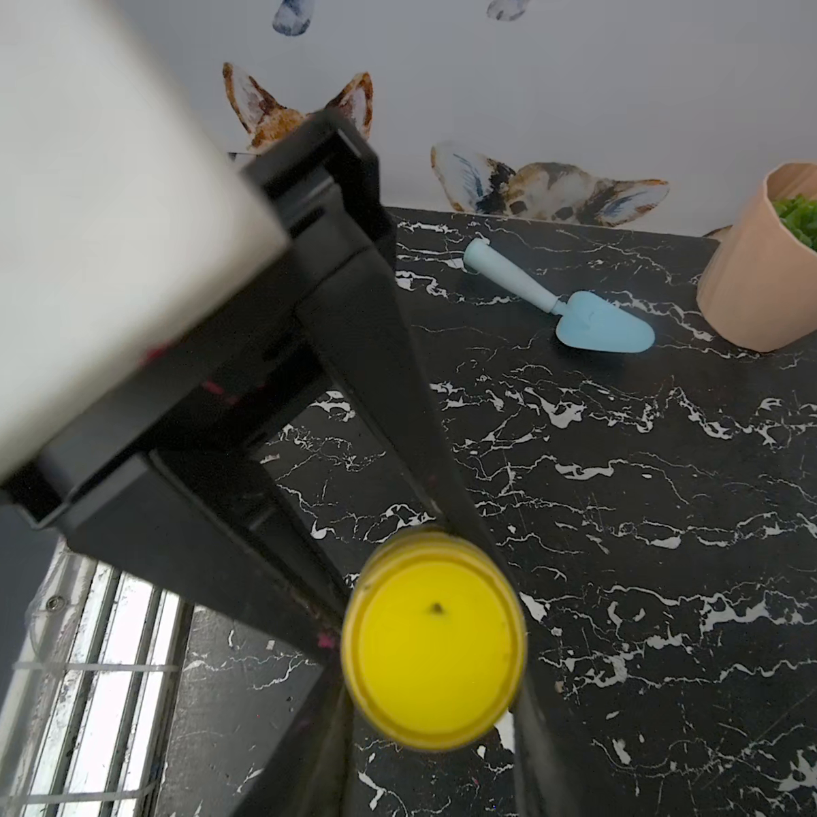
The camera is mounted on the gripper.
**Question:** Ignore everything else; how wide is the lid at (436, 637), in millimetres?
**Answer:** 33 mm.

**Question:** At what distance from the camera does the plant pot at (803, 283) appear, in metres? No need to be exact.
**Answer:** 0.38 m.

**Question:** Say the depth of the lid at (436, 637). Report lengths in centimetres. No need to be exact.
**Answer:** 8 cm.

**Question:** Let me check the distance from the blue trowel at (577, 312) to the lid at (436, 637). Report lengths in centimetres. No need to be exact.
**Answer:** 41 cm.

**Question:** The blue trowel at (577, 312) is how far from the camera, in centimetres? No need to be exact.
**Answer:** 45 cm.

